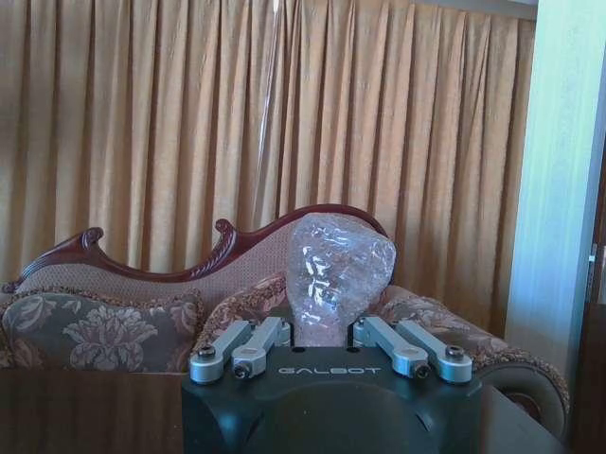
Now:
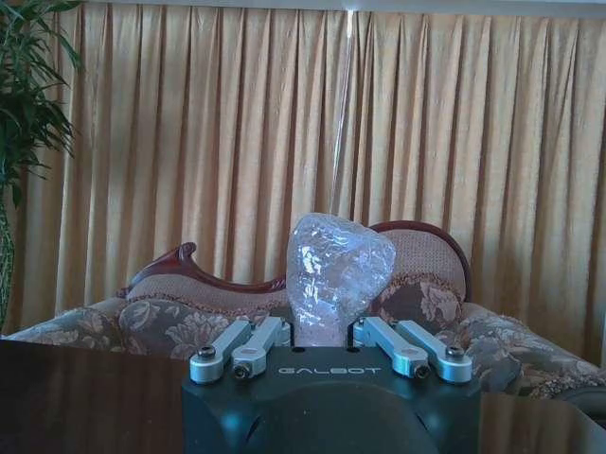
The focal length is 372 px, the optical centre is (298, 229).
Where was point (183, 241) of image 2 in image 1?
[89, 226]
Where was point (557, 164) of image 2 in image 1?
[471, 152]
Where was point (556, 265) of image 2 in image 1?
[469, 247]
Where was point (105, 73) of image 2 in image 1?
out of view
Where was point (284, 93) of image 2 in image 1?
[205, 65]
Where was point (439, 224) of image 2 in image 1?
[365, 208]
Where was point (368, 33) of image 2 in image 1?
[296, 8]
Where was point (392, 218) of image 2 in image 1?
[319, 201]
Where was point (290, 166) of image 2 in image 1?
[212, 146]
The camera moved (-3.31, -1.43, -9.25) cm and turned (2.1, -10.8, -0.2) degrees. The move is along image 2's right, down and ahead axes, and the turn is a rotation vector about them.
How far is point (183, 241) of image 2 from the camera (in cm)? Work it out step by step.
In image 1: (89, 226)
Lens distortion: small
With the camera's turn undone = (89, 226) rotated by (-2.1, 10.8, 0.2) degrees = (173, 239)
Parallax in x = 173 - 183 = -10 px
Pixels from centre = 173 - 298 = -125 px
Depth = (focal length · move right - pixels from centre · move ahead) / parallax = (372 · (-3.31) - (-125) · (-9.25)) / (-10) = (-1231.32 - 1156.25) / (-10) = -2387.57 / (-10) = 238.8 cm
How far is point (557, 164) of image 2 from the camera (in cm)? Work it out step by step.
In image 1: (471, 152)
Lens distortion: small
With the camera's turn undone = (471, 152) rotated by (-2.1, 10.8, 0.2) degrees = (564, 159)
Parallax in x = 564 - 557 = 7 px, too small to triangulate
Depth ≈ 223.7 cm
